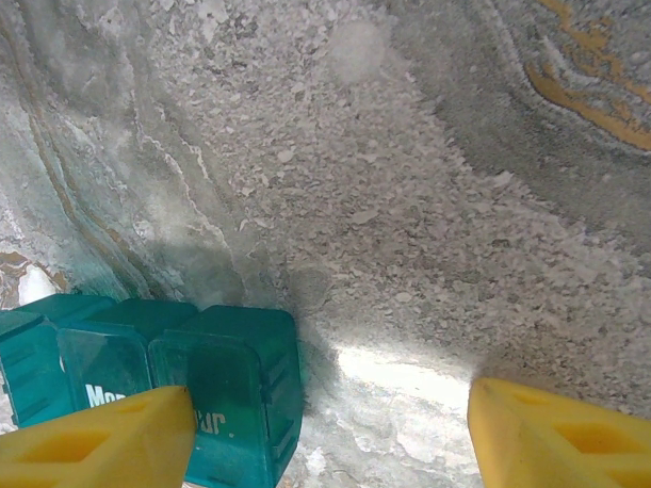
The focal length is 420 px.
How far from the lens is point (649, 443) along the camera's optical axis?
0.206 feet

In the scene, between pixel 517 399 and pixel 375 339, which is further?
pixel 375 339

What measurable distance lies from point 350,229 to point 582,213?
4.7cm

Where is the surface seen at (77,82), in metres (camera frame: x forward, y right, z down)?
(0.111, -0.067, -0.043)

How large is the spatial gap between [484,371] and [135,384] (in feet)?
0.27

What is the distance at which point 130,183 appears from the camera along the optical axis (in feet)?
0.37

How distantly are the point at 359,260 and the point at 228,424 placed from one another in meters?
0.05

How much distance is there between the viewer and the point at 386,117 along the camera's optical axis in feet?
0.28

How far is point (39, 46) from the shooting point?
0.368ft

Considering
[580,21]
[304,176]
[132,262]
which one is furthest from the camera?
[132,262]

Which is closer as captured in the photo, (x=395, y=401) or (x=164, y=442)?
(x=164, y=442)

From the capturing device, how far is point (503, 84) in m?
0.08

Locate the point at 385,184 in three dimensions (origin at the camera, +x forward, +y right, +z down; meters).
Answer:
(0.090, 0.013, -0.013)

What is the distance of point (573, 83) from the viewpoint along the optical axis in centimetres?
7.4

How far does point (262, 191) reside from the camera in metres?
0.10

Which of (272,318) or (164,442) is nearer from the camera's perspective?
(164,442)

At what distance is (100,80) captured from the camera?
10.8 centimetres

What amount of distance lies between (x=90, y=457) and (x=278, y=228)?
59 millimetres

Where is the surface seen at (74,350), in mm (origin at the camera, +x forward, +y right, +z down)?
(102, -62, 26)

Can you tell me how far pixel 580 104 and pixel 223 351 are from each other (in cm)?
8.4

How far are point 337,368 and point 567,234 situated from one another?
0.06 meters

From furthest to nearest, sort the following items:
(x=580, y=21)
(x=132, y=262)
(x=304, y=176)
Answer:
(x=132, y=262)
(x=304, y=176)
(x=580, y=21)

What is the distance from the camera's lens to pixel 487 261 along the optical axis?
0.286 ft
